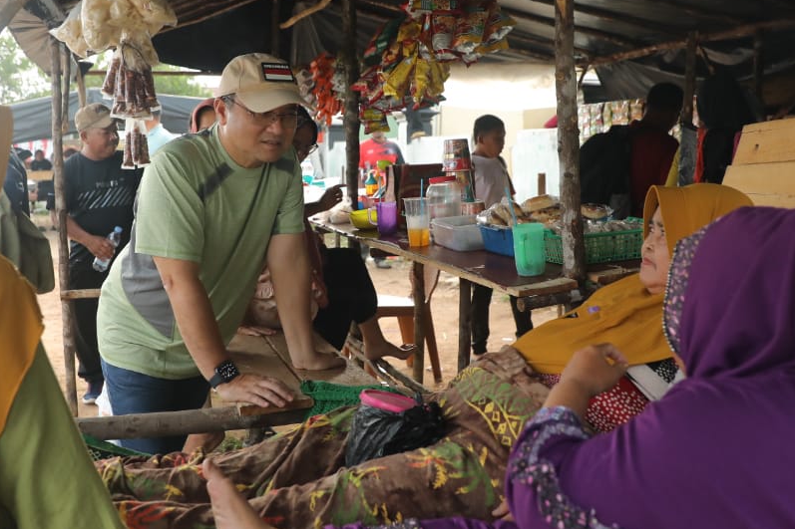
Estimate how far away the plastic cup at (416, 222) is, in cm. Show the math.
Edge pixels: (414, 197), (421, 247)
Real size ≈ 30.1 cm
Size in the image = √((421 - 414)² + (247 - 197)²) = 50 px
Focal length ≈ 730 px
Distance from the camera = focal length · real size / size in the image = 730 · 30.1 / 50 = 439.5 cm
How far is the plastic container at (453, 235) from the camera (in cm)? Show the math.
Edge pixels: (430, 233), (481, 233)
Real size ≈ 28.5 cm
Size in the image = 481 - 430 = 51 px
Distance from the camera = focal length · real size / size in the image = 730 · 28.5 / 51 = 407.9 cm
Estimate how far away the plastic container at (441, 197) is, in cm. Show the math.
Edge pixels: (444, 176), (444, 217)
Real size ≈ 26.4 cm
Size in the image = 217 - 176 = 41 px
Distance from the camera = focal length · real size / size in the image = 730 · 26.4 / 41 = 470.0 cm
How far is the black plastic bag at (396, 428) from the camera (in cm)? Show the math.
Edge pixels: (343, 452), (449, 424)
Real size ≈ 32.2 cm
Size in the image = √((449 - 343)² + (452 - 424)²) = 110 px
Distance from the camera = focal length · real size / size in the image = 730 · 32.2 / 110 = 213.7 cm
